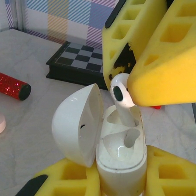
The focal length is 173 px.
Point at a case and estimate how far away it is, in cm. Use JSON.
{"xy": [119, 163], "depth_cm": 6.1}
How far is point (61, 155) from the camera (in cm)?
28.8
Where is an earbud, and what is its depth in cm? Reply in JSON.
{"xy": [119, 92], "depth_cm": 7.4}
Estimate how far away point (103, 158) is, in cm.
6.3
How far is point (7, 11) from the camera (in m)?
0.656
